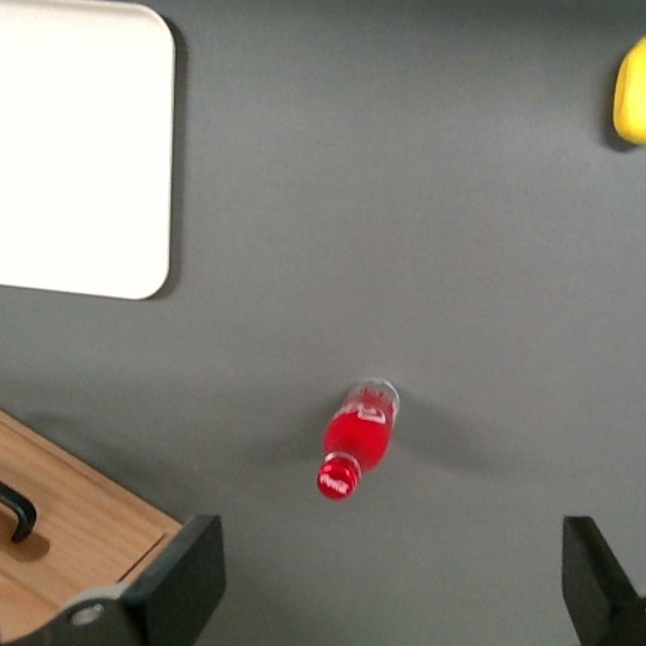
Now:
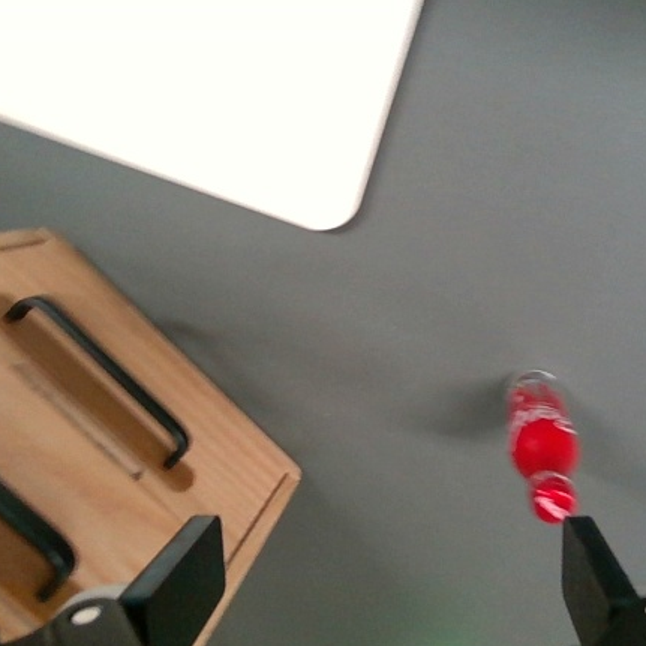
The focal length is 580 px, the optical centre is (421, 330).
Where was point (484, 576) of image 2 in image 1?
[387, 593]
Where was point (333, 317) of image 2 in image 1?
[177, 374]
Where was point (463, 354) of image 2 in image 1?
[301, 380]
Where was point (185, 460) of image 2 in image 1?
[38, 532]
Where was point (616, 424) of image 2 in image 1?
[459, 412]
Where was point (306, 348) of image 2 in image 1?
[161, 410]
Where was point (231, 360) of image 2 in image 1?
[98, 437]
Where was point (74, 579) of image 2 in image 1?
out of view
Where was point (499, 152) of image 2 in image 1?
[278, 193]
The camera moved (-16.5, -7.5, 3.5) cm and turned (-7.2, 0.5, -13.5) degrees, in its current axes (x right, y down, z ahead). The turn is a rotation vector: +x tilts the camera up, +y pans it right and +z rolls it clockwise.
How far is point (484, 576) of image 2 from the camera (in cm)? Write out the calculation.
Match in image 1: (387, 593)
Lens distortion: small
Corrected for the turn = (387, 593) rotated by (7.2, -0.5, 13.5) degrees = (334, 495)
Disparity in x = 334 - 484 = -150 px
Pixels from centre = 334 - 421 = -87 px
Depth = (focal length × move right - pixels from centre × move ahead) / disparity = (580 × (-16.5) - (-87) × 3.5) / (-150) = (-9570 - (-304.5)) / (-150) = -9265.5 / (-150) = 61.8 cm
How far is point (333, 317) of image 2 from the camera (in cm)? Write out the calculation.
Match in image 1: (177, 374)
Lens distortion: small
Corrected for the turn = (177, 374) rotated by (7.2, -0.5, 13.5) degrees = (175, 242)
Disparity in x = 175 - 333 = -158 px
Pixels from centre = 175 - 421 = -246 px
Depth = (focal length × move right - pixels from centre × move ahead) / disparity = (580 × (-16.5) - (-246) × 3.5) / (-158) = (-9570 - (-861)) / (-158) = -8709 / (-158) = 55.1 cm
